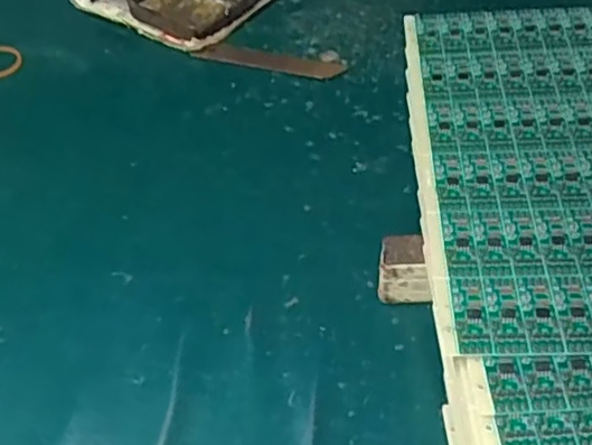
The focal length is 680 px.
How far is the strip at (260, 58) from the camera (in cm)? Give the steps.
Opposite edges: (197, 51), (342, 73)
True span ≈ 9.2 cm
Span in pixels = √((342 - 197)² + (73 - 51)²) = 147 px
Distance = focal length × true span / span in pixels = 680 × 9.2 / 147 = 42.6 cm
